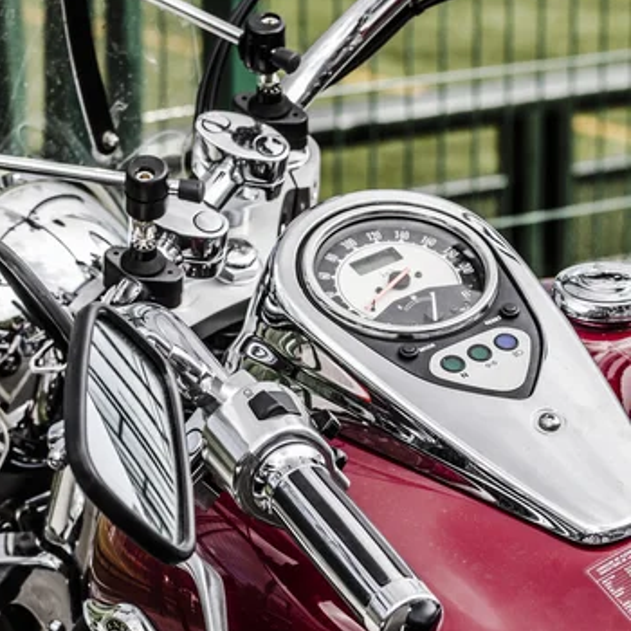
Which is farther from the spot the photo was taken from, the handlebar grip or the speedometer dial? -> I'd go with the speedometer dial.
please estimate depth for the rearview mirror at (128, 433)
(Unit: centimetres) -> The rearview mirror at (128, 433) sits about 155 centimetres away.
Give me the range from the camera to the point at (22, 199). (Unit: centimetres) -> 199 centimetres.
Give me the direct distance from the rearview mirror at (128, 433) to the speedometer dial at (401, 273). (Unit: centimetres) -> Roughly 26 centimetres in a straight line.
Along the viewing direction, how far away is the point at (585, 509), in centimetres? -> 162 centimetres or so.
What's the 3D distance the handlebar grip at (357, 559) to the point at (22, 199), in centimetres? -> ~59 centimetres
